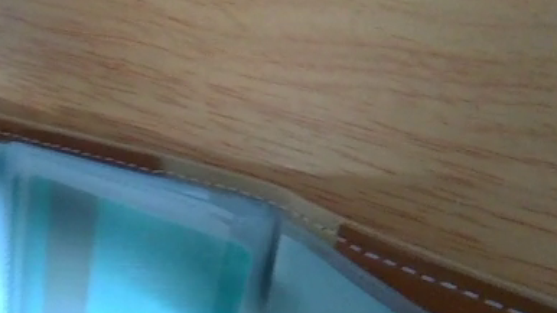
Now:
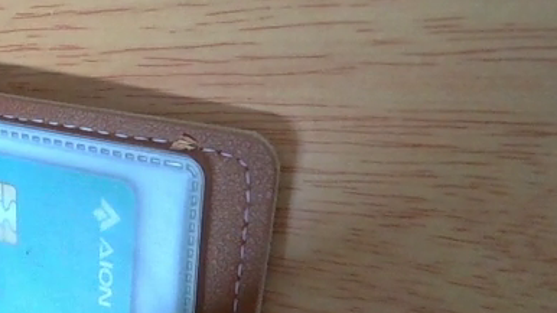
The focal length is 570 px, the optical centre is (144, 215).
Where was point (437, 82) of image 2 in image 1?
out of view
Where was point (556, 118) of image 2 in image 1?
out of view
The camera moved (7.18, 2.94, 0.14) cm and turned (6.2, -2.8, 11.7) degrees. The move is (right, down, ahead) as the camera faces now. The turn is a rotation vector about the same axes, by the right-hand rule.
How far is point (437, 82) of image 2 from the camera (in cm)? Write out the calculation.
In image 1: out of view, so can't triangulate
Depth ≈ 6.7 cm
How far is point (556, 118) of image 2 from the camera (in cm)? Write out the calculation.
In image 1: out of view, so can't triangulate
Depth ≈ 6.2 cm
